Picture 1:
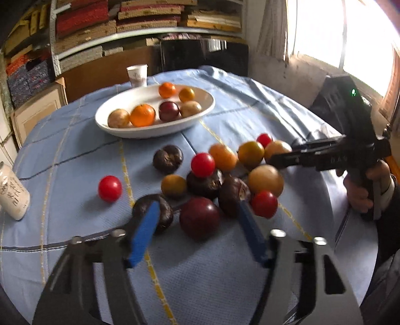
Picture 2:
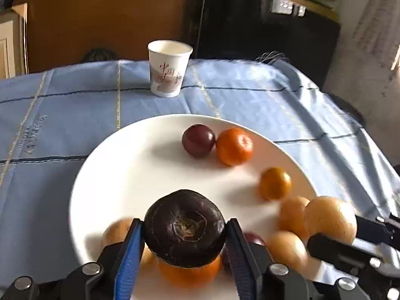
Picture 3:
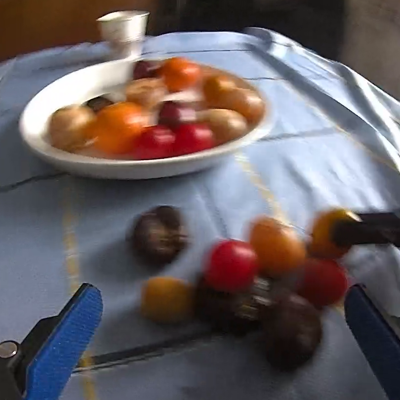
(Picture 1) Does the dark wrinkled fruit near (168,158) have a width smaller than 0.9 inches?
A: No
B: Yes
A: No
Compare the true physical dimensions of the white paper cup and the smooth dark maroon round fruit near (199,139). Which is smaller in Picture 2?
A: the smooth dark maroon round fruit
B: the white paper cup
A: the smooth dark maroon round fruit
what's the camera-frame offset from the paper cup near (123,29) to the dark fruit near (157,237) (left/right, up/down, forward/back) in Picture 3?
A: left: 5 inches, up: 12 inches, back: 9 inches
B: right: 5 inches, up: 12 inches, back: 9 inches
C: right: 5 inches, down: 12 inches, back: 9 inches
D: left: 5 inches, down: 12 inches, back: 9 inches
C: right: 5 inches, down: 12 inches, back: 9 inches
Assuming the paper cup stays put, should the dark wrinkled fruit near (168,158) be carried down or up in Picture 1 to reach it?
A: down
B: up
B: up
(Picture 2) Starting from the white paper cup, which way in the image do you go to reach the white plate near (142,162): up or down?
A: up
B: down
B: down
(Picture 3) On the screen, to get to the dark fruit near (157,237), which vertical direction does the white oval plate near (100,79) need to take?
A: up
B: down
B: down
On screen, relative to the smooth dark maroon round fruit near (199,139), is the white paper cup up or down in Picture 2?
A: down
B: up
B: up
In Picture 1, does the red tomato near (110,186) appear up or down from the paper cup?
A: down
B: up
A: down
